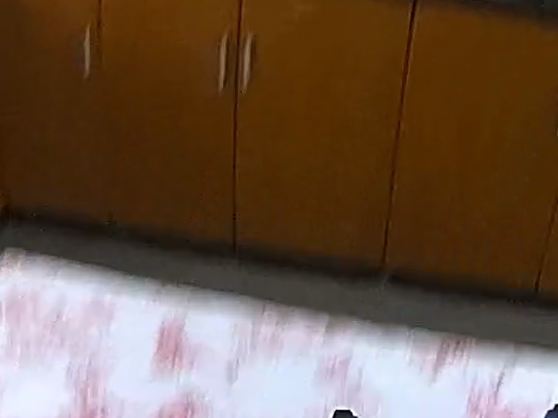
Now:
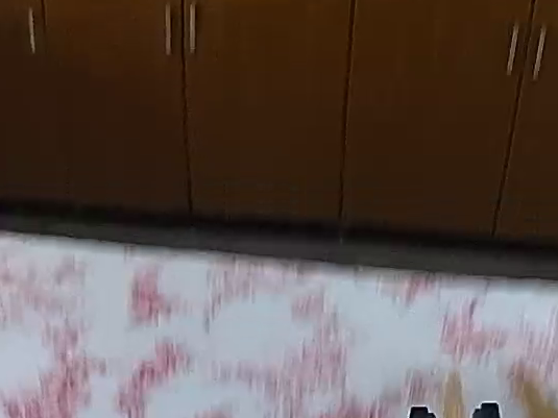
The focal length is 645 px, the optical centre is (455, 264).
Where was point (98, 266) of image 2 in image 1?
[127, 308]
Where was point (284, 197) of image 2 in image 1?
[328, 239]
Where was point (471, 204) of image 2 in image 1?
[515, 259]
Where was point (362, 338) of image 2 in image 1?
[385, 405]
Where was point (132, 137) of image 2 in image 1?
[181, 166]
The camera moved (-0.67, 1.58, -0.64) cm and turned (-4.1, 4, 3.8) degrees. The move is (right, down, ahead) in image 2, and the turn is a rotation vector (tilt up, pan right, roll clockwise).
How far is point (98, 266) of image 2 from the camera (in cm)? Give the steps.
Same point in image 1: (127, 308)
Lens distortion: too large to triangulate
Estimated depth ≈ 39.0 cm
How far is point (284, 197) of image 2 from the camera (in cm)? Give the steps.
Same point in image 1: (328, 239)
Lens distortion: small
Corrected for the turn = (328, 239) rotated by (4.1, -4, -3.8) degrees = (277, 202)
Disparity in x = 277 - 284 = -7 px, too small to triangulate
Estimated depth ≈ 153.6 cm
